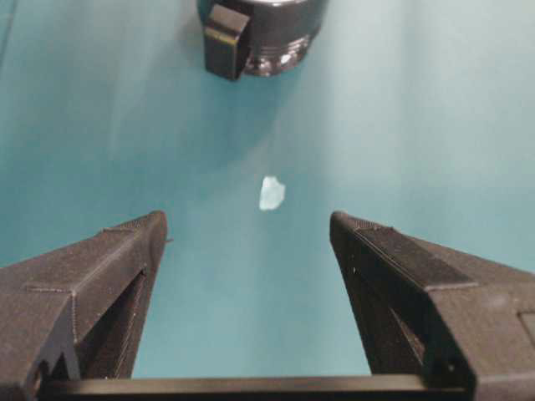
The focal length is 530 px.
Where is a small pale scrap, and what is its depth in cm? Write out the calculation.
Location: (271, 191)
Edge pixels: (272, 175), (272, 210)
Size in the image = 210 - 175 = 35 px
Actual size ~ 1.8 cm
Depth = focal length * actual size / size in the image = 530 * 1.8 / 35 = 27.3 cm
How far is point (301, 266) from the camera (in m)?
0.262
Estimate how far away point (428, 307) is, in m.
0.099
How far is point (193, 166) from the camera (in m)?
0.276
